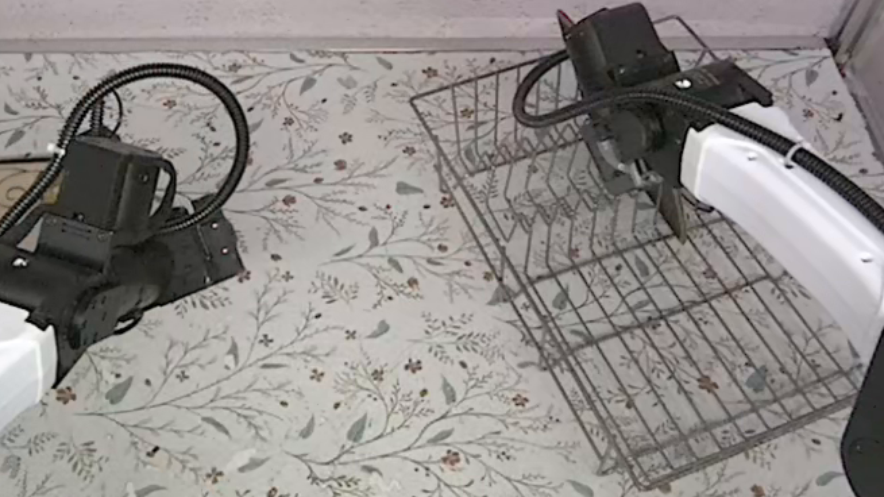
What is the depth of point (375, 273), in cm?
103.6
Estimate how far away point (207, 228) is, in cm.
78.0
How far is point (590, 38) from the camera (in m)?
0.739
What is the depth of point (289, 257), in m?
1.052
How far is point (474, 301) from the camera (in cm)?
101.7
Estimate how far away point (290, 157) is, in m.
1.133
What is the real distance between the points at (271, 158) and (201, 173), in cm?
8.0
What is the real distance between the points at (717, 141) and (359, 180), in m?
0.539
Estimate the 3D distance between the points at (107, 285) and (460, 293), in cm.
48.7
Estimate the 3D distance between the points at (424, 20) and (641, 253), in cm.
40.0
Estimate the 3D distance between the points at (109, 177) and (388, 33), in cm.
68.3
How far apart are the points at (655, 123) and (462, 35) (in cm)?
62.8
